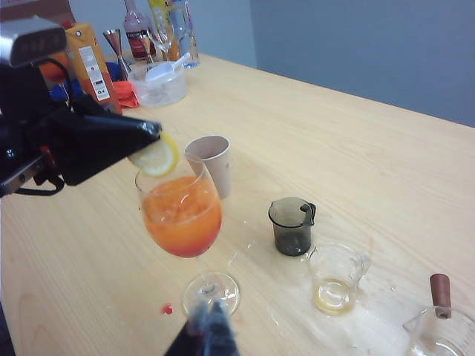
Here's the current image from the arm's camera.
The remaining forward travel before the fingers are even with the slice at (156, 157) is 20.6cm.
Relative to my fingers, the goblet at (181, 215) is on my left.
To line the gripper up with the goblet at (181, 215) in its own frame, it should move 5.0cm to the left and 10.9cm down.
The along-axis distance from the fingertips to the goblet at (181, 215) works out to 18.0cm.
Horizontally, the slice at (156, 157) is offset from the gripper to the left.
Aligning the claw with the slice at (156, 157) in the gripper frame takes 7.3cm to the left and 6.3cm down.
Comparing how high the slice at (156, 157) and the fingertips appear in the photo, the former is higher.
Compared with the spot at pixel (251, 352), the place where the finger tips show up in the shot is higher.
